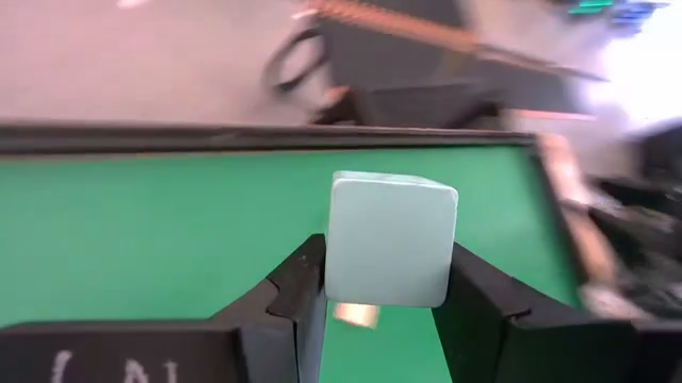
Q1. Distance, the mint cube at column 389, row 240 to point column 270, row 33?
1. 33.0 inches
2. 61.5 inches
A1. 2.

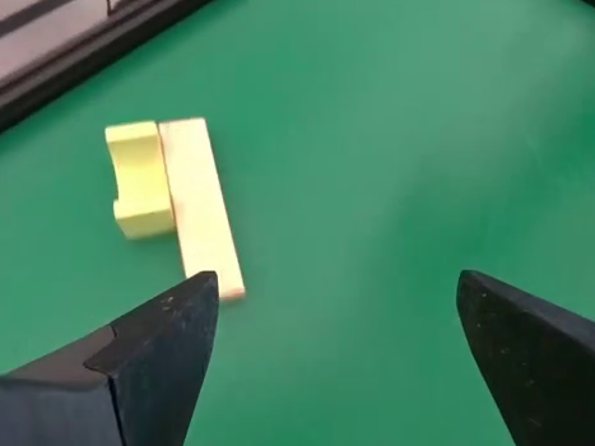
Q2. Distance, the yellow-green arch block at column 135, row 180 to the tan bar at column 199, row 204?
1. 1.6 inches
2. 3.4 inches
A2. 1.

